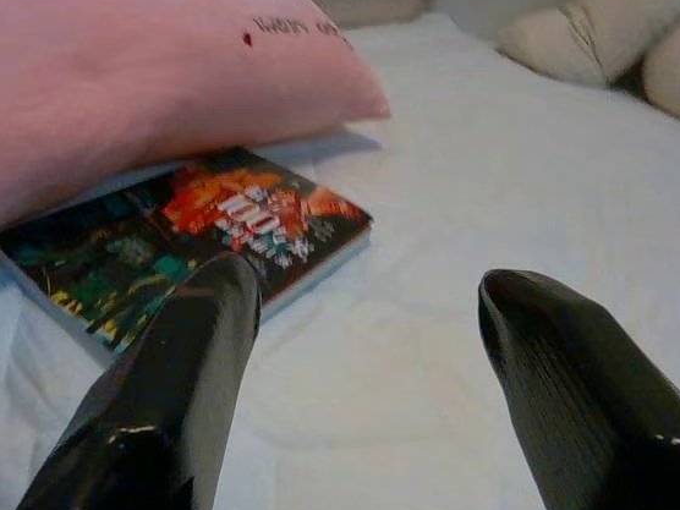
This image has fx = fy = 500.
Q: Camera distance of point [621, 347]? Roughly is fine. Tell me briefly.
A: The distance from the camera to point [621, 347] is 7 centimetres.
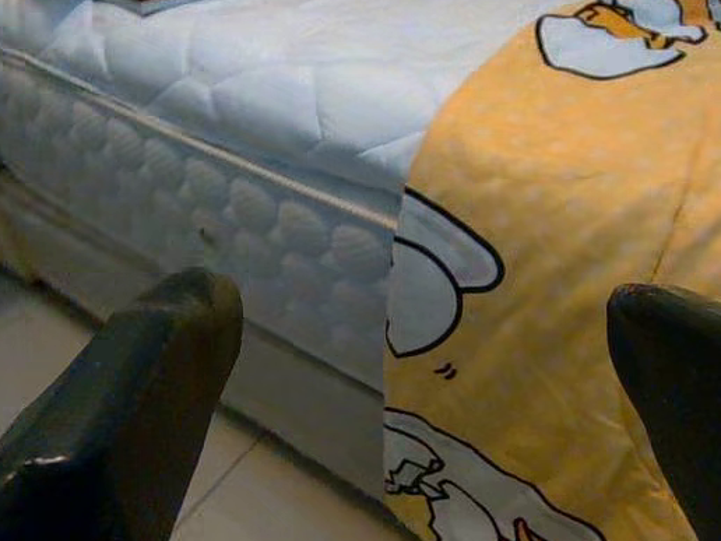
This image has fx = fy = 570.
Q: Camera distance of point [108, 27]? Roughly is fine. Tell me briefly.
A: The distance from the camera to point [108, 27] is 66 centimetres.
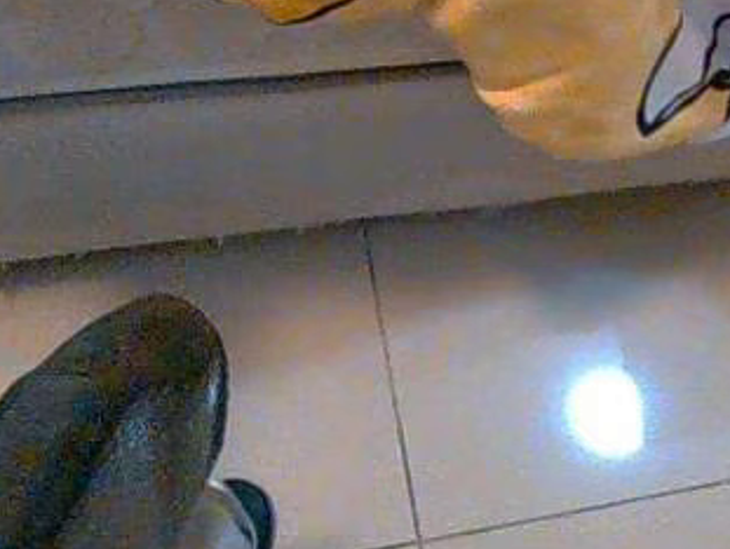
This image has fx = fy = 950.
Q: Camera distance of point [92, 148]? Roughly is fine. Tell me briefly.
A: The distance from the camera to point [92, 148] is 56 centimetres.
